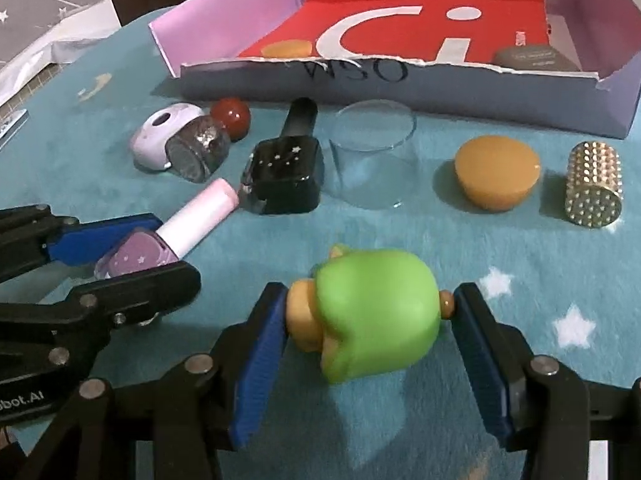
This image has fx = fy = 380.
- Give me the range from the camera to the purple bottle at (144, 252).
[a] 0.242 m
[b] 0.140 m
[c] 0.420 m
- b
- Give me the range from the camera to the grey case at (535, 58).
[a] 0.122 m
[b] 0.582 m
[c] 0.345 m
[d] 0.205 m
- d
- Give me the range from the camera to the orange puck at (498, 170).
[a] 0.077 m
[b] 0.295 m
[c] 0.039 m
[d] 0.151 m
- d
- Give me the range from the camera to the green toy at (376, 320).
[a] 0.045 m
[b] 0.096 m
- b
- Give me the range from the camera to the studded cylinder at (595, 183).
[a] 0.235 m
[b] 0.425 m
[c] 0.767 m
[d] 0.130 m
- d
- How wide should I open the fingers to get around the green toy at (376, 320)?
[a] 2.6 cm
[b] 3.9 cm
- b
